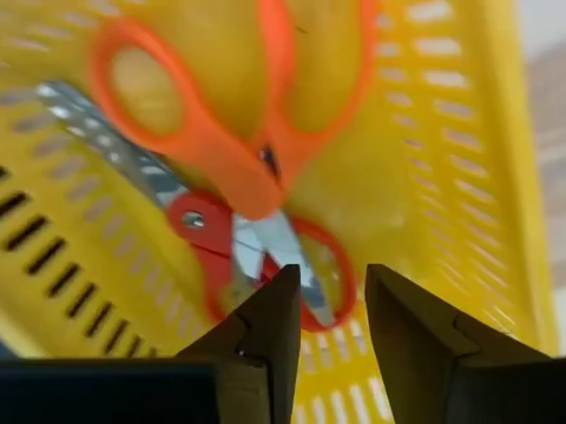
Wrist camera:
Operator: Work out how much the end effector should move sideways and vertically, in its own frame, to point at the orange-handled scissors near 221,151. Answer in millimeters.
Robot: To line the gripper up with the orange-handled scissors near 221,151 in its own frame, it should move 34 millimetres to the left and 35 millimetres up.
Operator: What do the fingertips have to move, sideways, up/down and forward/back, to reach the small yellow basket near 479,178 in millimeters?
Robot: Move the gripper 31 millimetres to the right, 33 millimetres up and 9 millimetres back.
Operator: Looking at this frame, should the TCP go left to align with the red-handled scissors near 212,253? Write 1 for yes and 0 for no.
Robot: 1
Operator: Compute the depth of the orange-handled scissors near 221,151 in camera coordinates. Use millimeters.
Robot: 113 millimetres from the camera.
